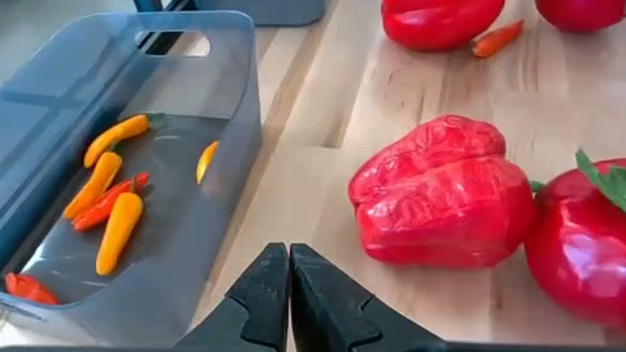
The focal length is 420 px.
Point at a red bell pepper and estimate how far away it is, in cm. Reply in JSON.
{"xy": [439, 194], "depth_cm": 17.3}
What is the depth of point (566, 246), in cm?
15.8
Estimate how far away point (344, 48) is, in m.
0.345
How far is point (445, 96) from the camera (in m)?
0.288
